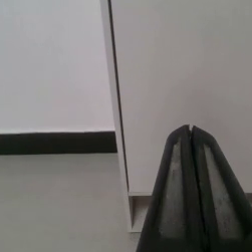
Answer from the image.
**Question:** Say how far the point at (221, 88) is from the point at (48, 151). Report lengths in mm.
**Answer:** ~651 millimeters

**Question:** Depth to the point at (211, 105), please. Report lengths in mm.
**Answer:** ~556 millimeters

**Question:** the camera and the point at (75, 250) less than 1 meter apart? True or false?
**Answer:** true

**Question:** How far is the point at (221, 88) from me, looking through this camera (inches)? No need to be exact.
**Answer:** ~21 inches

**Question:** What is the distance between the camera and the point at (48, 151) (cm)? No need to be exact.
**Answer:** ~103 centimeters

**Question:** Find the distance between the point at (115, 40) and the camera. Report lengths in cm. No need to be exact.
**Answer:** ~48 centimeters

